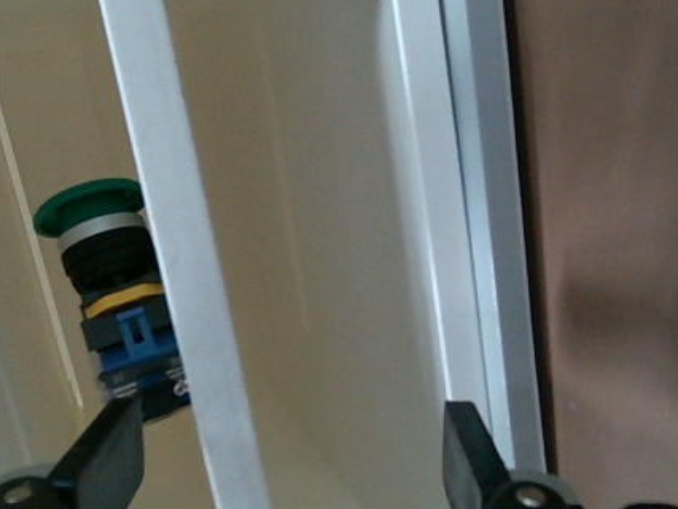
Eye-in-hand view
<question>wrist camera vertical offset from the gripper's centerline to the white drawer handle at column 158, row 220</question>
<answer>up 6 centimetres</answer>
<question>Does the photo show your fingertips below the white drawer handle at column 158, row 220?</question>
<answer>yes</answer>
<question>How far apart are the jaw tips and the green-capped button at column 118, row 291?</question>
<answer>7 centimetres</answer>
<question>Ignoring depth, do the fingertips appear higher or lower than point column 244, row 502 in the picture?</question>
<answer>higher</answer>
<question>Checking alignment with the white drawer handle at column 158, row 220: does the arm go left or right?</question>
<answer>left</answer>
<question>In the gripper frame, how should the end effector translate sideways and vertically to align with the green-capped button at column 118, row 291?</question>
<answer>left 5 centimetres, up 4 centimetres</answer>
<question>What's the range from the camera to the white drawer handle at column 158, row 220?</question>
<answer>13 centimetres</answer>
